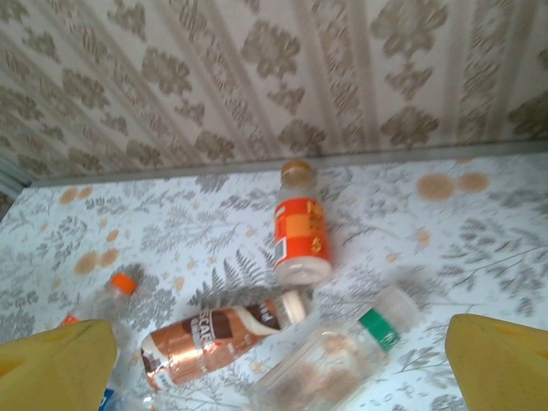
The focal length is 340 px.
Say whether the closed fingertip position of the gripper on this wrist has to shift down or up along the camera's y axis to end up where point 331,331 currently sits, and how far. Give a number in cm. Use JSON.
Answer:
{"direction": "down", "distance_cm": 9.3}

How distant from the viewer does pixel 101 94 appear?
0.468m

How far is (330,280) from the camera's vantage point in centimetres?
36.9

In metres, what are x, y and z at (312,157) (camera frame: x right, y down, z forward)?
(0.052, -0.069, 0.492)

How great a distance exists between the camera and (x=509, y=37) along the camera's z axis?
12.19 inches

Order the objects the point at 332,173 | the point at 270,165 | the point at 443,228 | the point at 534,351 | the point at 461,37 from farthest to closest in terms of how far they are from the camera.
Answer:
the point at 270,165 → the point at 332,173 → the point at 443,228 → the point at 461,37 → the point at 534,351

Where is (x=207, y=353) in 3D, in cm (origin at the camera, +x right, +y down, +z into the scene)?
(-6.5, 14.0, 31.4)

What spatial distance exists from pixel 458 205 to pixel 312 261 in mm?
182

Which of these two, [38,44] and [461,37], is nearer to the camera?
[461,37]

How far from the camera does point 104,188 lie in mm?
591

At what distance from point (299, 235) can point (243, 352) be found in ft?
0.422

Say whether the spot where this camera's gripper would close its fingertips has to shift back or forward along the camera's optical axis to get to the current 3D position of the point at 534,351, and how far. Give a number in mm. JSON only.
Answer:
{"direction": "back", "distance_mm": 25}

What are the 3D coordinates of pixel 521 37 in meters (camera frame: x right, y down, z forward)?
(0.228, -0.156, 0.308)

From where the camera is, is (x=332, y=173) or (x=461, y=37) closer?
(x=461, y=37)

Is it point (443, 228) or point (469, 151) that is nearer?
point (443, 228)

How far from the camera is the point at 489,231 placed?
13.50 inches

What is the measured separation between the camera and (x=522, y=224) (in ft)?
1.103

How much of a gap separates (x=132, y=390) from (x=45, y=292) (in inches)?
9.34

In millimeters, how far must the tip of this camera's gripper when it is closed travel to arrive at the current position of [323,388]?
263

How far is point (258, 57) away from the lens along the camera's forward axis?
37.5cm

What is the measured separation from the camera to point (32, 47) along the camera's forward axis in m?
0.419

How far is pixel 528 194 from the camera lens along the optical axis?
350mm

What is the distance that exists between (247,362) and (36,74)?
1.544ft

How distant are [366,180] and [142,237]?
1.088ft

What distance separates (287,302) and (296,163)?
0.577 ft

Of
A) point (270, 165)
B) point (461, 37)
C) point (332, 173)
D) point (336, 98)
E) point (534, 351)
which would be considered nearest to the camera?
point (534, 351)

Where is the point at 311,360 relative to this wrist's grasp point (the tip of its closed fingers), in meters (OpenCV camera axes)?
(0.033, 0.119, 0.237)
